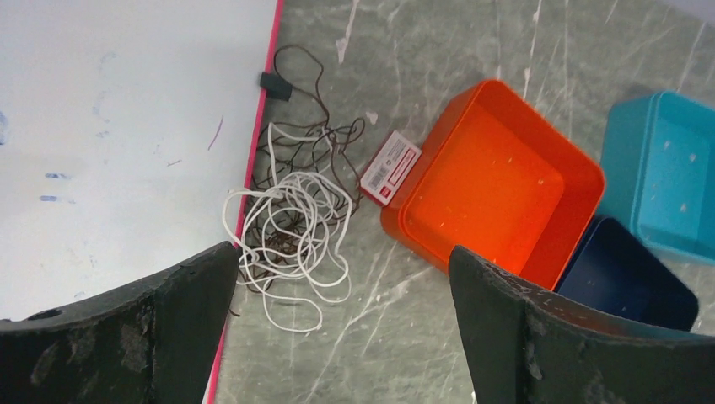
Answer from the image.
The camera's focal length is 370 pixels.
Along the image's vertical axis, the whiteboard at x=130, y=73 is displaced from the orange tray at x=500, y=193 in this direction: up.
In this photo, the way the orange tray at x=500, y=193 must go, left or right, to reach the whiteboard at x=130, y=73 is left.
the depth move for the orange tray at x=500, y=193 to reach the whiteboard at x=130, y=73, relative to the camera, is closer
